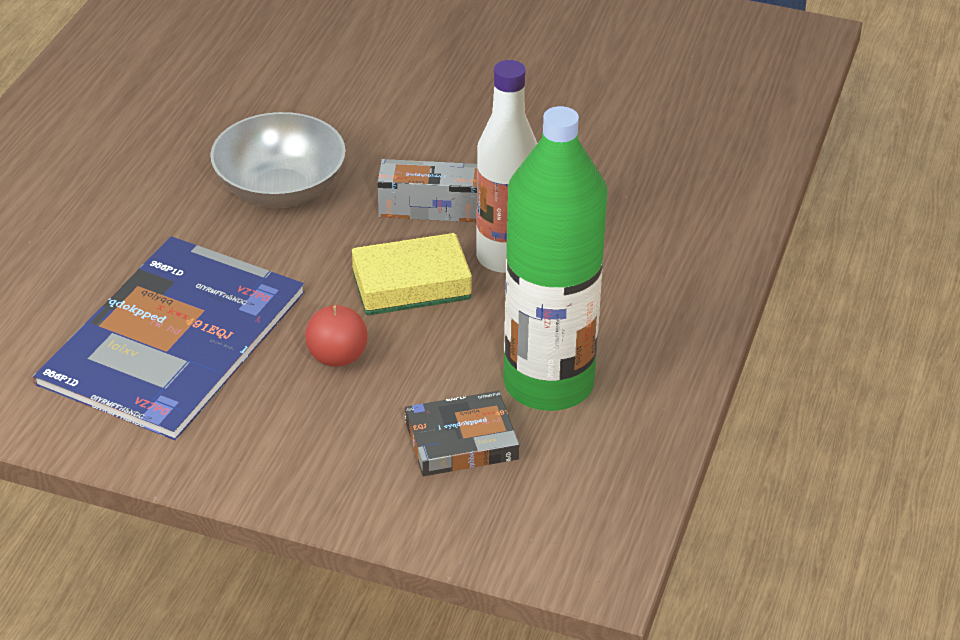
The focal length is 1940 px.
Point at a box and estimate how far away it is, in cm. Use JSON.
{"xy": [461, 433], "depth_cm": 178.2}
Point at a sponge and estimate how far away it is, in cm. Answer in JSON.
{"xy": [411, 274], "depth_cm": 192.9}
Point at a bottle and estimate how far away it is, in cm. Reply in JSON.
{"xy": [554, 269], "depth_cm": 171.7}
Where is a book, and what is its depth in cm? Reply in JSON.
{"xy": [170, 337], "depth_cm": 188.8}
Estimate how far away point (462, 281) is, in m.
1.931
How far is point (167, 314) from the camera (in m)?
1.912
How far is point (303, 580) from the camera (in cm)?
271.4
